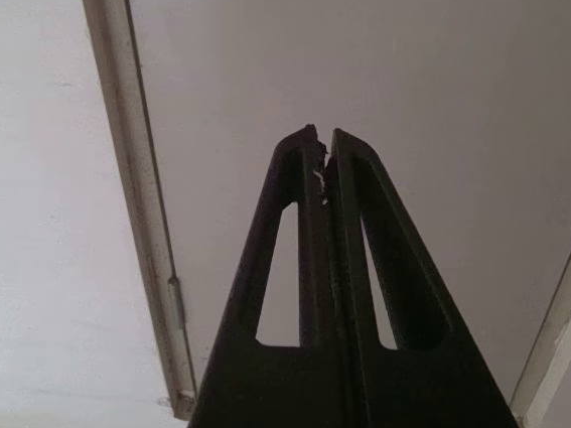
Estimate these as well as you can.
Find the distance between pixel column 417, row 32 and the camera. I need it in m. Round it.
About 0.64 m from the camera.
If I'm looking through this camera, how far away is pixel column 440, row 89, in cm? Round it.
It's about 68 cm away.
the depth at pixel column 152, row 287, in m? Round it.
Somewhere near 0.87 m.
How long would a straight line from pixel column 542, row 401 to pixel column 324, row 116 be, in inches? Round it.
About 23 in apart.
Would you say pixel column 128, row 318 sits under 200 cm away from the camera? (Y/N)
Y
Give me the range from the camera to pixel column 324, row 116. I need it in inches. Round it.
Depth: 28 in.
